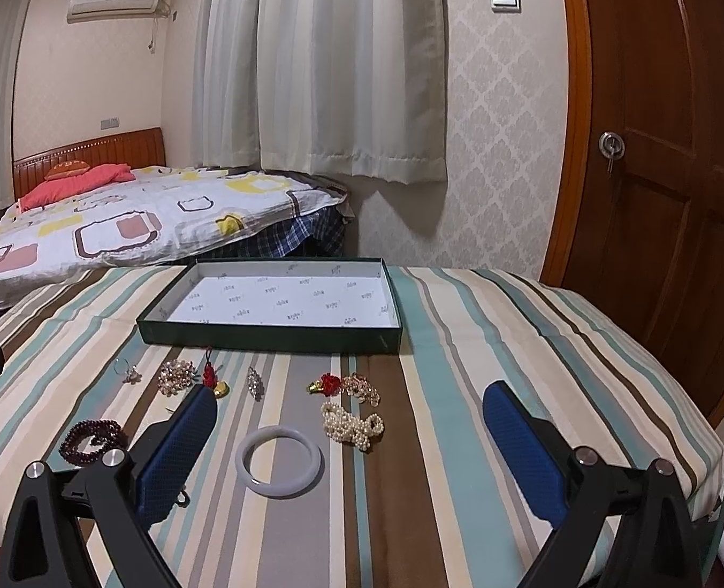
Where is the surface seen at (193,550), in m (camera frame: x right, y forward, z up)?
(-0.111, 0.148, -0.175)

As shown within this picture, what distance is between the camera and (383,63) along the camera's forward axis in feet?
2.521

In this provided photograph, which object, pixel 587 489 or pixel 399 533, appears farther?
pixel 399 533

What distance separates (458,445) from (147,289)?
523 mm

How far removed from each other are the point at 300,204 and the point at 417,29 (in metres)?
0.677

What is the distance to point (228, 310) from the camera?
0.437 meters

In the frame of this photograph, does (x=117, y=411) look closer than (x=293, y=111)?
Yes

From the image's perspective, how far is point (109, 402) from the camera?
9.96 inches

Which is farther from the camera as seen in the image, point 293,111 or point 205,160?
point 205,160

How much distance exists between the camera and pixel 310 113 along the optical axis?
0.983 meters

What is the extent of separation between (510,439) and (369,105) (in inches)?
40.96

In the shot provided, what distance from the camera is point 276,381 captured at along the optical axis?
32.1 cm

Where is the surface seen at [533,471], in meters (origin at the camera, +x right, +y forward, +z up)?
(0.047, 0.070, -0.048)

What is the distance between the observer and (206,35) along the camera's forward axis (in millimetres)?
1251

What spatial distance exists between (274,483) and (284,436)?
4.8cm

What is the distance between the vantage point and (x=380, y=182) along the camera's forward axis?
3.474 feet

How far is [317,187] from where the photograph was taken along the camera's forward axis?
1.158 metres

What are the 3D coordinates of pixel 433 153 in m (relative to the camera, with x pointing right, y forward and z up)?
(0.210, 0.867, 0.405)

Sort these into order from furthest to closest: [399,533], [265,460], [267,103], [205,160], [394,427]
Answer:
[205,160]
[267,103]
[394,427]
[265,460]
[399,533]

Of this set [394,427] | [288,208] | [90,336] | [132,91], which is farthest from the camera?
[132,91]

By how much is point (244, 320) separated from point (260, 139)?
1.123 metres

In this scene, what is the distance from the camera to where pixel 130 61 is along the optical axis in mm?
1689

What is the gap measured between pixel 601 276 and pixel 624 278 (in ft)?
0.239
